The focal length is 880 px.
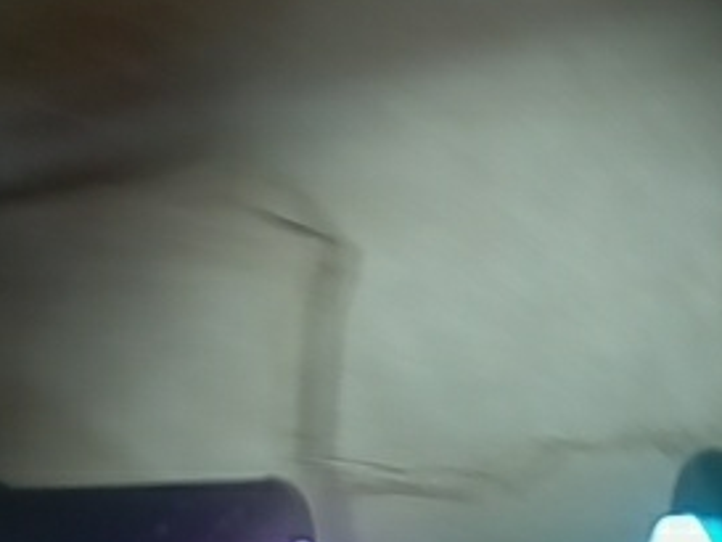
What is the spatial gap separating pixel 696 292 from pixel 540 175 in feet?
0.11

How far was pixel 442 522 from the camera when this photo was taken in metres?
0.15

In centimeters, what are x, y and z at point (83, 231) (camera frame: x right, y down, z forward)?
(-5.3, -0.8, 17.1)

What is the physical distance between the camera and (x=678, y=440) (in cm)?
14.4

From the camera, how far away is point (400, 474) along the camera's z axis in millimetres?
154

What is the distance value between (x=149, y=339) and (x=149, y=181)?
0.097 ft

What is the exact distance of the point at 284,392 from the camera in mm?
160

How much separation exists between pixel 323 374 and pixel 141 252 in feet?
0.14

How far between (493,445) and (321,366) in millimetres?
34

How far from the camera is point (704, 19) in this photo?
14.9cm

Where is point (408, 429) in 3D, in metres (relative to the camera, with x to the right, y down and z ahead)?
(0.008, 0.028, 0.155)

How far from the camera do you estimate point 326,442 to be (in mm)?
157

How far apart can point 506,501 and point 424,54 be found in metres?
0.08

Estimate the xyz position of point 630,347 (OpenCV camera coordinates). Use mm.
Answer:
(46, 14, 148)

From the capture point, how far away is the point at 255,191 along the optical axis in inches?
6.48

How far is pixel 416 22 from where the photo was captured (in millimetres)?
155

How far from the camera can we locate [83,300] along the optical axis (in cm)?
17.0
